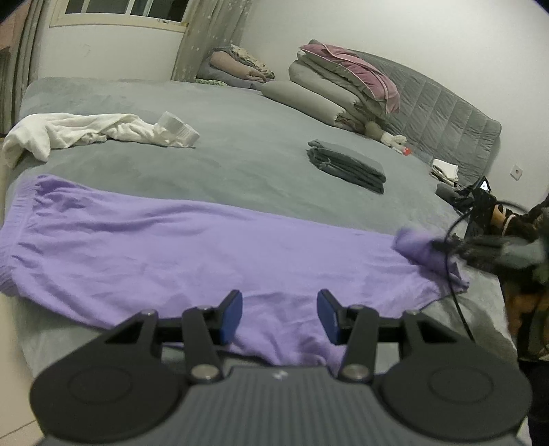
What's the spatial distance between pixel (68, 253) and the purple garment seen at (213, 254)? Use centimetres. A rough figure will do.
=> 11 centimeters.
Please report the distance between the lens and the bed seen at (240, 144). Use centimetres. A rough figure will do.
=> 51 centimeters.
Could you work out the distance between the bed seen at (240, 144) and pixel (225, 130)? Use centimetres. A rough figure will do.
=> 10 centimeters.
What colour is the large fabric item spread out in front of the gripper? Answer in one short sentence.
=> It is light purple.
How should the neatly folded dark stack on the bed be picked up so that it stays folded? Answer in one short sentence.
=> Support it from underneath and keep it level so the layers don't unfold.
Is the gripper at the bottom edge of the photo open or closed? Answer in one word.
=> Open
